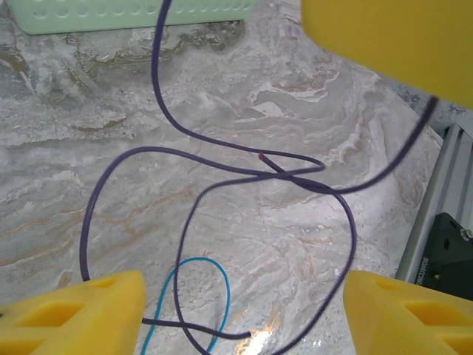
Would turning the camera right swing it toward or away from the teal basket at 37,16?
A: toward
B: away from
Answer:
B: away from
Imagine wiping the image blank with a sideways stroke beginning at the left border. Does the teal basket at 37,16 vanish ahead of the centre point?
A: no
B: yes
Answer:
B: yes
